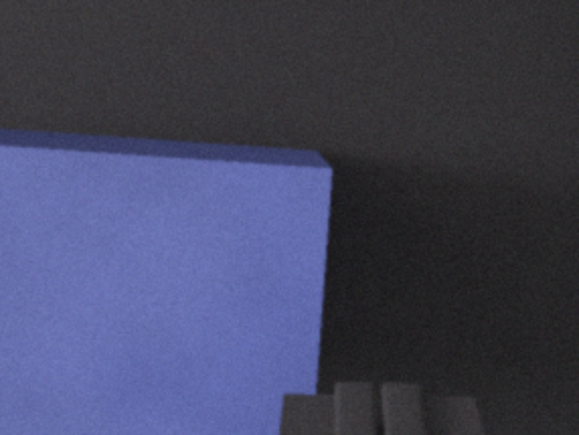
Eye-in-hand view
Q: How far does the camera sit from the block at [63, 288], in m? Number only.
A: 0.138
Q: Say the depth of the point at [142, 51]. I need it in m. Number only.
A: 0.192
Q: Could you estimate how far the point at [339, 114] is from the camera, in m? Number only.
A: 0.194
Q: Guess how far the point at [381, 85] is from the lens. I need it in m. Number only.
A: 0.193
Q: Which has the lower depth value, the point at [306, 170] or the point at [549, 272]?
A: point at [306, 170]
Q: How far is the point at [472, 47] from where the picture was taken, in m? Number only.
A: 0.192
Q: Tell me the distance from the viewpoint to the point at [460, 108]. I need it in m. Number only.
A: 0.194
